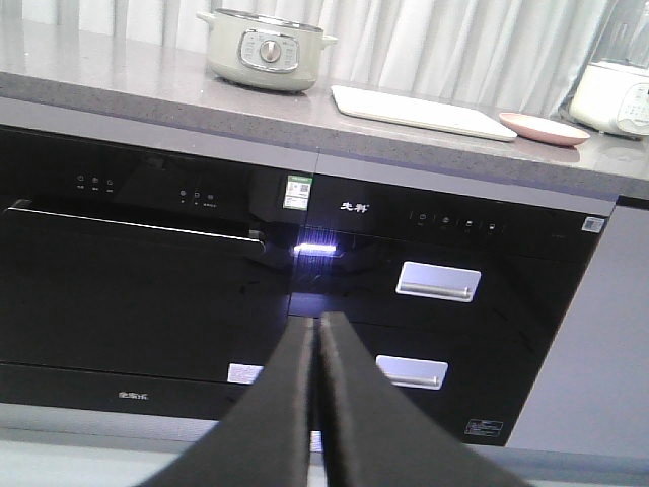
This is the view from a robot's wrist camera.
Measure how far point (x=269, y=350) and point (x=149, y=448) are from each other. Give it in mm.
395 millimetres
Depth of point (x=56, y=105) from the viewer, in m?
0.830 metres
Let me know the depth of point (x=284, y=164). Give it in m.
0.907 metres
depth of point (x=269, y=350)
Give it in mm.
1079 millimetres
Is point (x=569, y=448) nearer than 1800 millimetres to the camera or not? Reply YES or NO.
YES
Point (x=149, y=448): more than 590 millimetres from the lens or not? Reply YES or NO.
YES
